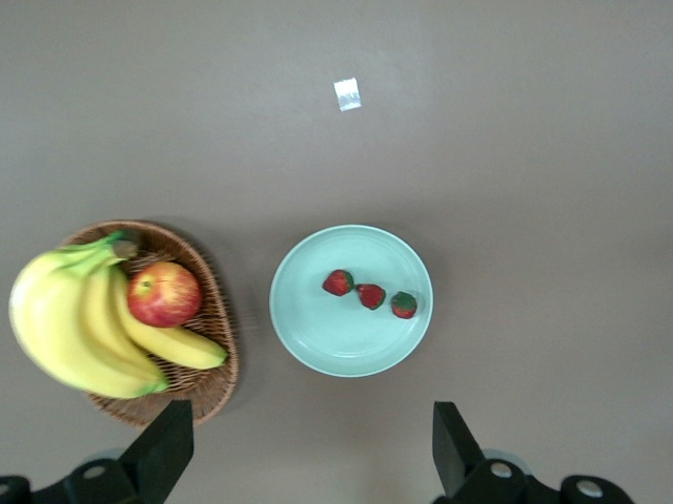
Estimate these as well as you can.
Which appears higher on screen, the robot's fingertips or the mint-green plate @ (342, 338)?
the mint-green plate @ (342, 338)
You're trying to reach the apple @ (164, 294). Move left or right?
left
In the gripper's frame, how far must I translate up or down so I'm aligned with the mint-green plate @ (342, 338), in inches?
down by 3.0 inches
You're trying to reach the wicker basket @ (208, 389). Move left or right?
left
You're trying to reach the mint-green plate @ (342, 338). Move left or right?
right
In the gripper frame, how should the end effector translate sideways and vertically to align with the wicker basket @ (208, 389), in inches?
left by 6.4 inches, down by 5.6 inches
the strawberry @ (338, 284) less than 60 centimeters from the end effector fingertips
yes
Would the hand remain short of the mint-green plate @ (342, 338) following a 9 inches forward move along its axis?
yes
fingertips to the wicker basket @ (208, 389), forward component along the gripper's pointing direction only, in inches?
approx. 14.0 inches
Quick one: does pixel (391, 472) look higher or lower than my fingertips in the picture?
lower
